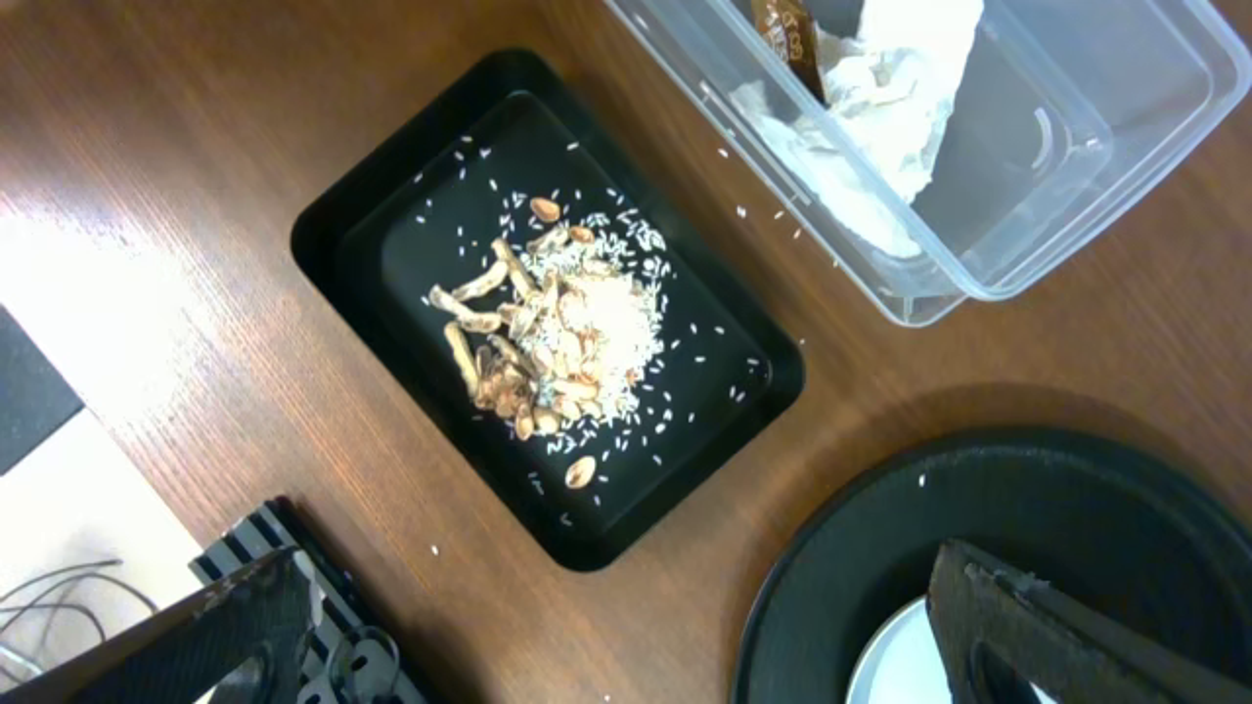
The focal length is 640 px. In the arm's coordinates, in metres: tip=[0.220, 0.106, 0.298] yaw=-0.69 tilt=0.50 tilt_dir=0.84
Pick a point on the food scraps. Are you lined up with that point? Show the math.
Food scraps: pixel (558, 333)
Where the gripper would land: (612, 428)
Error right in the picture ≈ -0.035 m
Error up in the picture ≈ 0.060 m
Picture right, in the arm's axes = (cos(yaw), sin(yaw)) = (cos(-0.69), sin(-0.69)) = (0.771, -0.637)
Picture up, in the arm's axes = (-sin(yaw), cos(yaw)) = (0.637, 0.771)
Move = error right × picture right + error up × picture up = -0.035 × (0.771, -0.637) + 0.060 × (0.637, 0.771) = (0.011, 0.069) m
New position = tip + move = (0.220, 0.106) + (0.011, 0.069) = (0.231, 0.175) m
Length of the move = √(0.011² + 0.069²) = 0.070 m
Lined up (within 0.02 m)? 0.070 ≥ 0.02, so no
